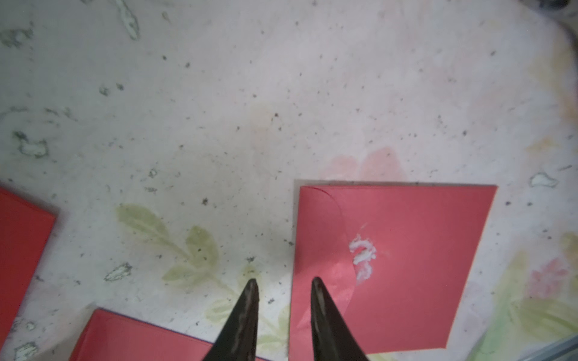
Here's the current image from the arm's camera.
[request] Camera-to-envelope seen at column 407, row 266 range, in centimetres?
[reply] 11.7
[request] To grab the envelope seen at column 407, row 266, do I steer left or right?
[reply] right
